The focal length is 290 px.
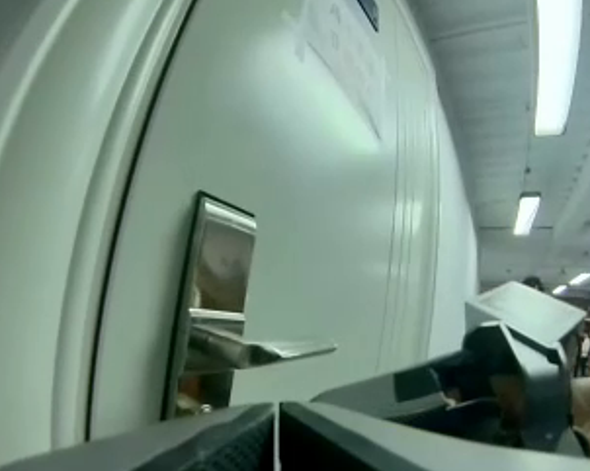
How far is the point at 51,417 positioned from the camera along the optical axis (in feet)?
0.427

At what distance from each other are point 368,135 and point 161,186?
0.432m

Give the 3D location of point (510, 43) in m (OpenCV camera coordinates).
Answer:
(1.152, -1.033, 1.261)

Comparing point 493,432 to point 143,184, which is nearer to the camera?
point 493,432

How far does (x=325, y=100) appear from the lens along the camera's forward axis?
419 mm

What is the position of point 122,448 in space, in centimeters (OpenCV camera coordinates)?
(-4.7, 5.8, 6.1)

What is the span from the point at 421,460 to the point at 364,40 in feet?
2.272

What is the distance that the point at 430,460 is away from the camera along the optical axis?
6.0 centimetres

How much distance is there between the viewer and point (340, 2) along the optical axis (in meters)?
0.486

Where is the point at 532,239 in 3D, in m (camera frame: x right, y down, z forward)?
(3.287, -0.003, 3.535)

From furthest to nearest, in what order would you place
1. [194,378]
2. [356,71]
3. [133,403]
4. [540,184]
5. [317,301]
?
[540,184], [356,71], [317,301], [194,378], [133,403]

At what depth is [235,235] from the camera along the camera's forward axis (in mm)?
262

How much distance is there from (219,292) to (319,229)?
18.9 cm

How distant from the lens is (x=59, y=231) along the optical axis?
0.144m

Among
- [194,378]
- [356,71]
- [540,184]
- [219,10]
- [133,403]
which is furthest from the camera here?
[540,184]

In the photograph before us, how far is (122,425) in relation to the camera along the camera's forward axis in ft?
0.567

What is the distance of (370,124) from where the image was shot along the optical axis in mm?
554

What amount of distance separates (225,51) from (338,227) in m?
0.278

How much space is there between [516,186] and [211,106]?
336.9cm

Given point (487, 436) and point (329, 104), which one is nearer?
point (487, 436)

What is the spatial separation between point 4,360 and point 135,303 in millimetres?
96

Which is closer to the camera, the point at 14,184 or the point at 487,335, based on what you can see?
the point at 14,184

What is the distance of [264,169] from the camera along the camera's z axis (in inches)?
12.26
